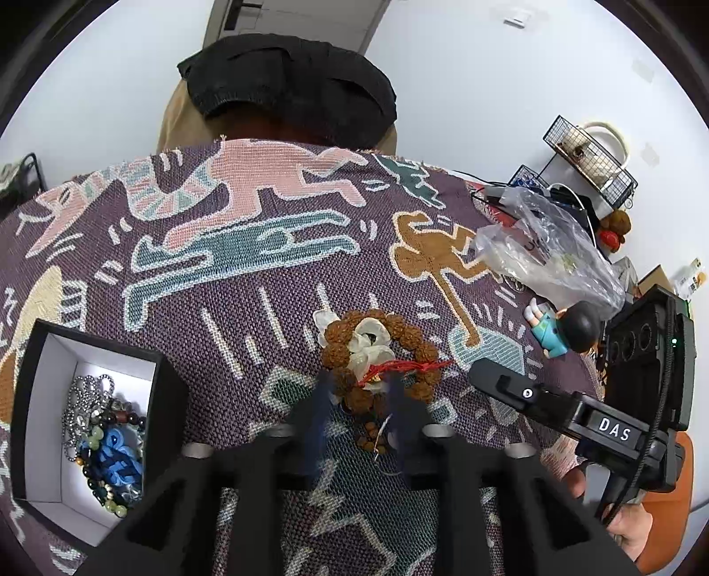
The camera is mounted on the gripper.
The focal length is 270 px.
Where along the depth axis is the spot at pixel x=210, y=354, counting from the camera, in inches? ~6 in
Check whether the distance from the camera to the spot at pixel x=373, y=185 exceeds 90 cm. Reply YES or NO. NO
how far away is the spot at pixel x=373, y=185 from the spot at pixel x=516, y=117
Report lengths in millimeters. ~726 mm
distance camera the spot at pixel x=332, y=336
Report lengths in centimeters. ~18 cm
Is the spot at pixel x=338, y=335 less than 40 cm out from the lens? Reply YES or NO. YES
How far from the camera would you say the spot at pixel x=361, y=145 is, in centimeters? ~49 cm
